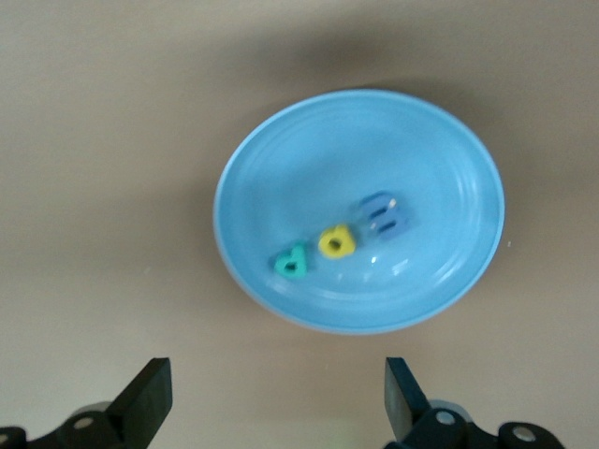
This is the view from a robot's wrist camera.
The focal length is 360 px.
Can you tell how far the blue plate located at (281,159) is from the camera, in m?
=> 0.247 m
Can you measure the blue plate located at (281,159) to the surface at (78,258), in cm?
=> 21.0 cm
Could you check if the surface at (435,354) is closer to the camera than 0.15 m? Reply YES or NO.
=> NO
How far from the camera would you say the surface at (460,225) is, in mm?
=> 256 mm
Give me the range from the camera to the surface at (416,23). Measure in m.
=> 0.203 m
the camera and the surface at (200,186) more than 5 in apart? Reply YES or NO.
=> YES
